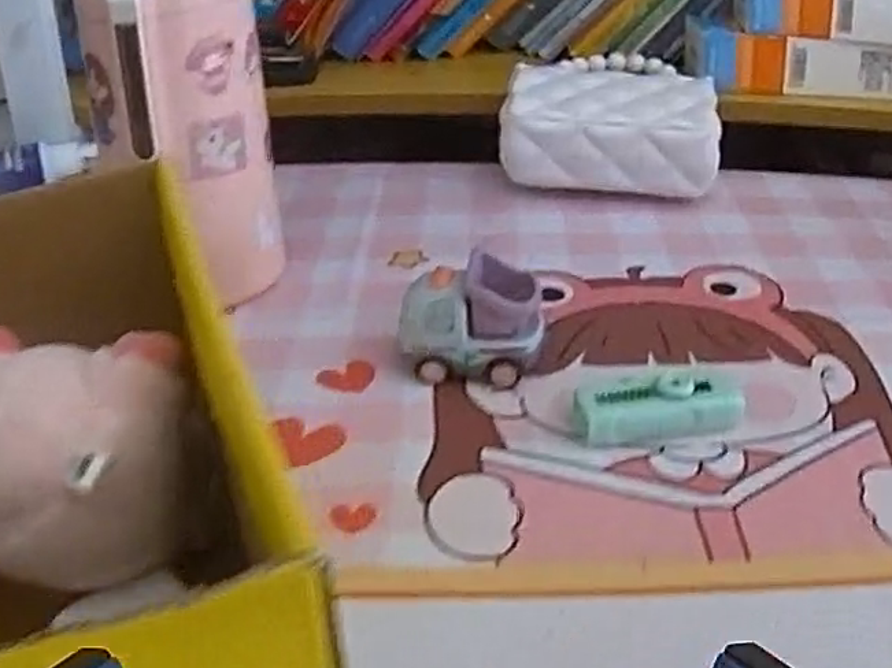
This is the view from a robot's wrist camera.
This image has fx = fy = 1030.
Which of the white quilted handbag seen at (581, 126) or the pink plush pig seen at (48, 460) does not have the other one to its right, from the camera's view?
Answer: The white quilted handbag
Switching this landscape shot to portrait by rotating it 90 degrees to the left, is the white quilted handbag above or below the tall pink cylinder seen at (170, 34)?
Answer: Above
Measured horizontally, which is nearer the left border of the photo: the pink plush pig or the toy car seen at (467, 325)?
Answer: The pink plush pig
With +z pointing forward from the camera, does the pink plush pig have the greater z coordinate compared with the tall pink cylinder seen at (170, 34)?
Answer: No
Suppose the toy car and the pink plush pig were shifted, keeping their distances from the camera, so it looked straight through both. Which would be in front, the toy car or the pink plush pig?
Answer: The pink plush pig
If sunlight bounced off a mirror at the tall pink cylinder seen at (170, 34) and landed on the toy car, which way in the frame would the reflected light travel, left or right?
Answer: Right
